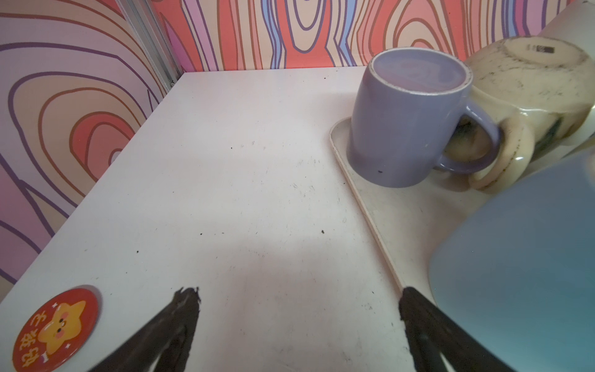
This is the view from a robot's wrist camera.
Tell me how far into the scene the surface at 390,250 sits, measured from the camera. The surface at 390,250 appears at a camera distance of 16.9 centimeters.
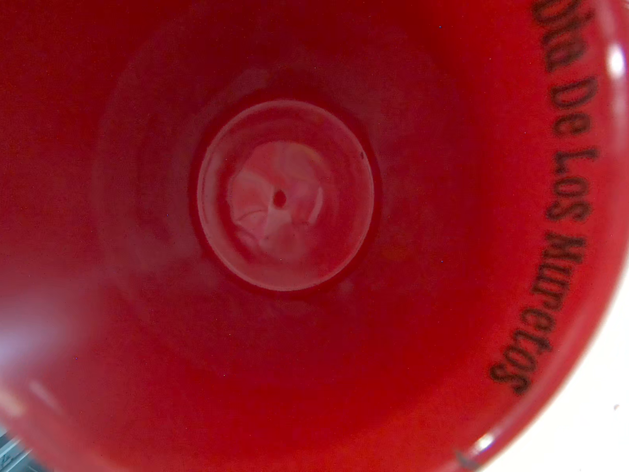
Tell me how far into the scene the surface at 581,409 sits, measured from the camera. The surface at 581,409 appears at a camera distance of 27.1 centimeters.
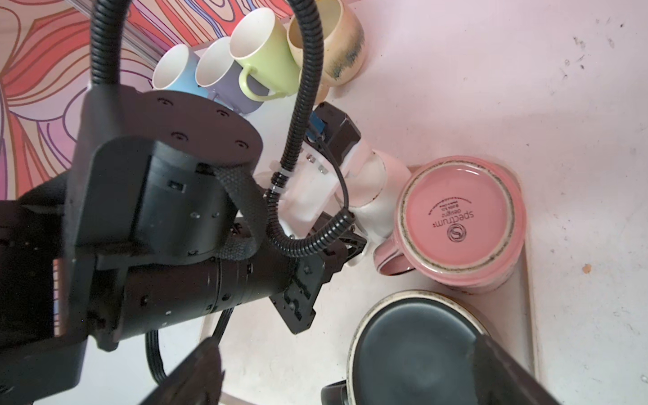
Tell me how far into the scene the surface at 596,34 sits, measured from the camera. The surface at 596,34 appears at a camera distance of 29.2 centimeters.
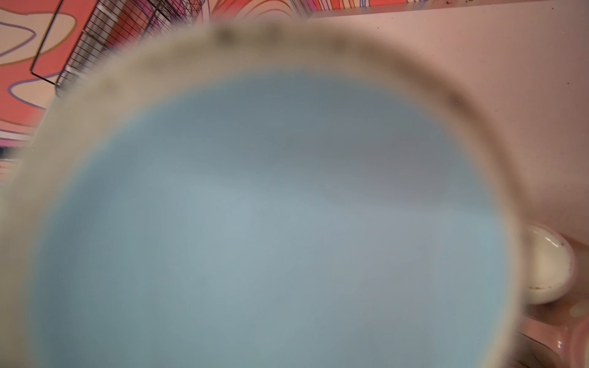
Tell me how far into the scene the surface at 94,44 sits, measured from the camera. The surface at 94,44 appears at a camera distance of 41.3 centimeters.
